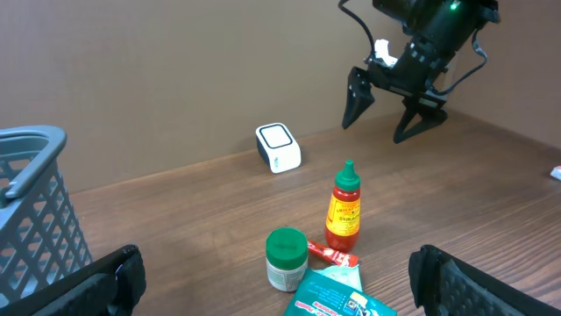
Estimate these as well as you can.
Input: Euclidean distance, fingertips → the bottle near x=344, y=213?
Output: 0.394 metres
